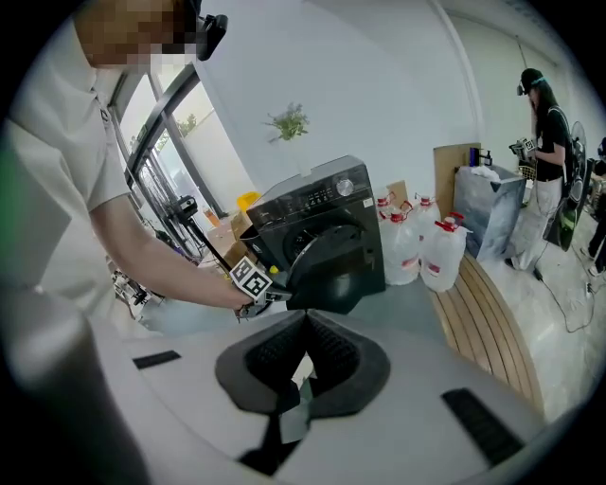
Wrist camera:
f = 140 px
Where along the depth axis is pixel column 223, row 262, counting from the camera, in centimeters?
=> Roughly 110.6 centimeters.
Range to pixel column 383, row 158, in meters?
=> 1.025 meters, roughly.
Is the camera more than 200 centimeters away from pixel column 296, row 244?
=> No
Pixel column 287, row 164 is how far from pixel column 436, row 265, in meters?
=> Looks like 1.367 meters.
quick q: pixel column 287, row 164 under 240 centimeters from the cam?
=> Yes
